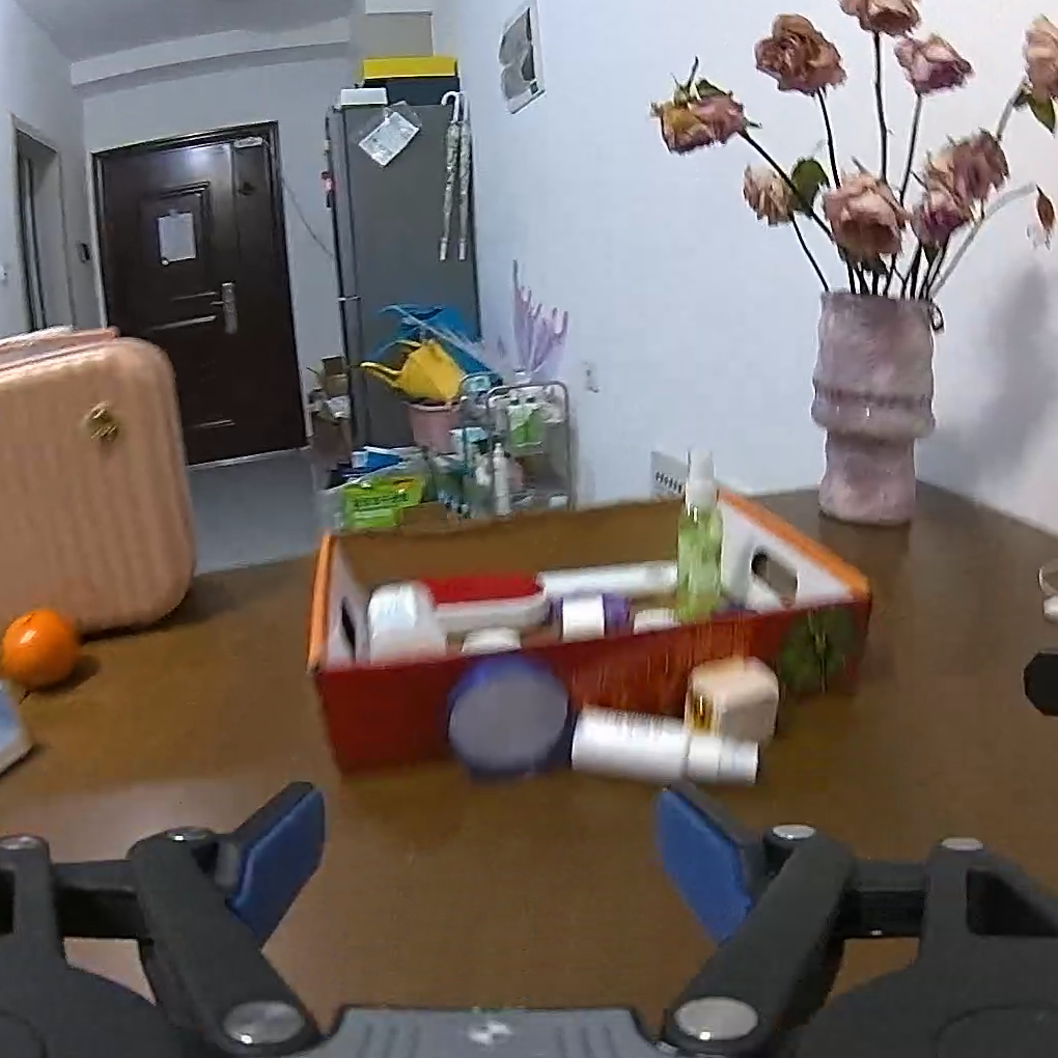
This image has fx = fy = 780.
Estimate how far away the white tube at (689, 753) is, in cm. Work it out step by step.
Actual size ≈ 9.6 cm
Opposite edges: (573, 738), (758, 763)
Size in pixels = sqrt((758 - 573)^2 + (763 - 738)^2) = 187 px
Distance from the camera = focal length * actual size / size in pixels = 780 * 9.6 / 187 = 40.0 cm
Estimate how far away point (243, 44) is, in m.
3.447
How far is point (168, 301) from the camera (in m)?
4.174
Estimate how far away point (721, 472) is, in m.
1.474
